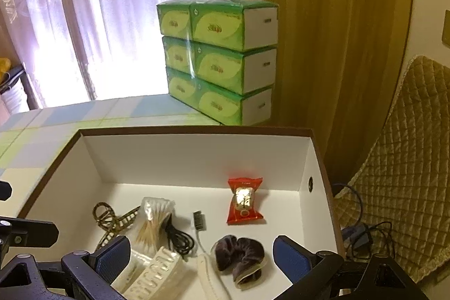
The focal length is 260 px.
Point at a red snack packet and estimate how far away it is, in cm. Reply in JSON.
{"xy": [243, 211], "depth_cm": 34.6}
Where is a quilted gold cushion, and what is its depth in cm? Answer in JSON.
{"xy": [415, 180], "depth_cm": 44.2}
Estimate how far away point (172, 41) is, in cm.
51.1
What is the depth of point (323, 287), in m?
0.067
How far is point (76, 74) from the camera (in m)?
1.386
